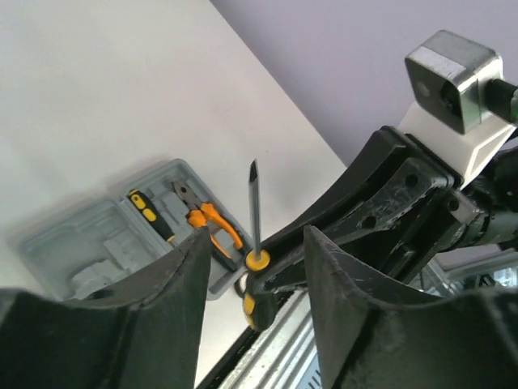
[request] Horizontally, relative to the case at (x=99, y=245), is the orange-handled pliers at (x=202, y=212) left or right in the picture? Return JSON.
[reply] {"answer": "right"}
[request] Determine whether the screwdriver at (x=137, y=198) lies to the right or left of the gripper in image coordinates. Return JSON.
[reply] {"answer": "left"}
